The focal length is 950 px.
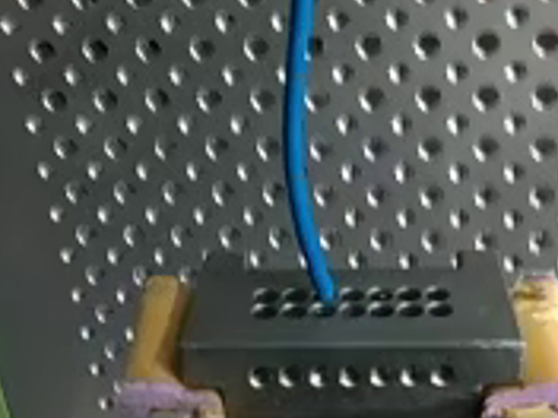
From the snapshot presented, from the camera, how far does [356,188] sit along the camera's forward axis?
354mm

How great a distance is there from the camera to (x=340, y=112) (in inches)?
13.32

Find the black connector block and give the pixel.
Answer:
[347,343]

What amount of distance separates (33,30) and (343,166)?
0.122m

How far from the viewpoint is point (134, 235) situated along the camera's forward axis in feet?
1.273

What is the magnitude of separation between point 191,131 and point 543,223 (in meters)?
0.134

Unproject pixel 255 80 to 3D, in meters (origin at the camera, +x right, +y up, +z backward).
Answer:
(-0.008, 0.046, -0.339)

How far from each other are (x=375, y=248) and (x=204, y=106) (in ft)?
0.279

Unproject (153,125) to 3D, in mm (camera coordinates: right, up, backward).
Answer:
(-46, 31, -356)

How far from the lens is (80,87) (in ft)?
1.164

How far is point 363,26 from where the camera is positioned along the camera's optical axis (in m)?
0.320

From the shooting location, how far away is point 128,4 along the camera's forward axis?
0.334 m

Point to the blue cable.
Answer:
(302, 39)

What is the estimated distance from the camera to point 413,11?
314mm

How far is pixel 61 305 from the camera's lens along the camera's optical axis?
412mm

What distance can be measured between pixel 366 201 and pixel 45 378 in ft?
0.577
